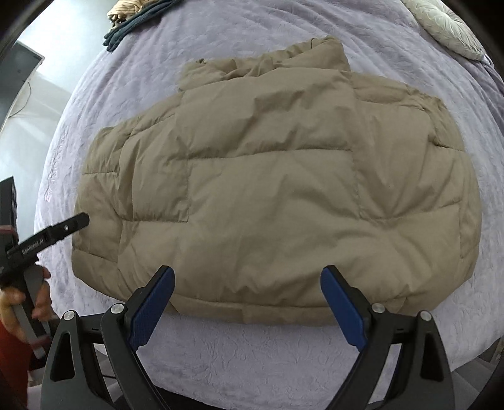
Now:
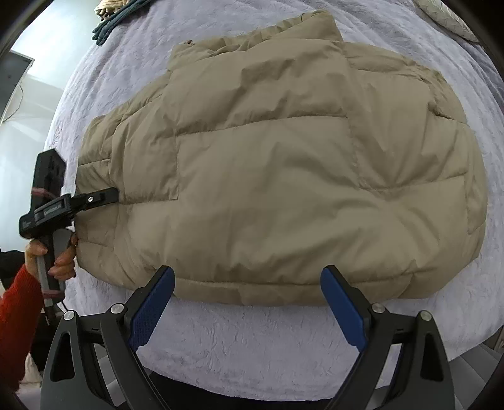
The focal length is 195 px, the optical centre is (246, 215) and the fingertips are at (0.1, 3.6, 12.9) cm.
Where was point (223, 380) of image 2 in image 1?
[220, 393]
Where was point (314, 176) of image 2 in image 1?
[318, 208]
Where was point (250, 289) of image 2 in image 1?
[253, 310]
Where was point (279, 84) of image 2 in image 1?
[289, 115]
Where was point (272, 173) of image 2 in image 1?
[279, 203]
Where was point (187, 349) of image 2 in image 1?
[186, 362]
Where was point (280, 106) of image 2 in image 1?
[289, 138]
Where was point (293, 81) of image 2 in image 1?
[302, 113]
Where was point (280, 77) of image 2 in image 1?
[291, 108]
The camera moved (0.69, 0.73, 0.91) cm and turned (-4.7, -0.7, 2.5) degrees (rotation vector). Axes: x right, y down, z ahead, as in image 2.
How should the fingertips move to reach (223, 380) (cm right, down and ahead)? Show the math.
In image 1: (220, 393)
Lens distortion: too large to triangulate
Depth by eye ≈ 17.4 cm
Right of the camera ≈ -2.9 cm
Down from the camera ≈ 20.4 cm
Offset = (right, down, depth) − fingertips = (-2.9, 20.4, 17.4) − (0.1, 3.6, 12.9) = (-3.0, 16.8, 4.5) cm
Between the fingers? no
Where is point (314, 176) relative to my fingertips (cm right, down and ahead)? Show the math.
In image 1: (318, 208)
Lens distortion: too large to triangulate
Depth by eye ≈ 11.6 cm
Right of the camera ≈ 4.3 cm
Down from the camera ≈ -2.4 cm
Offset = (right, down, depth) − fingertips = (4.3, -2.4, 11.6) − (0.1, 3.6, 12.9) = (4.2, -6.0, -1.3) cm
Between the fingers? no
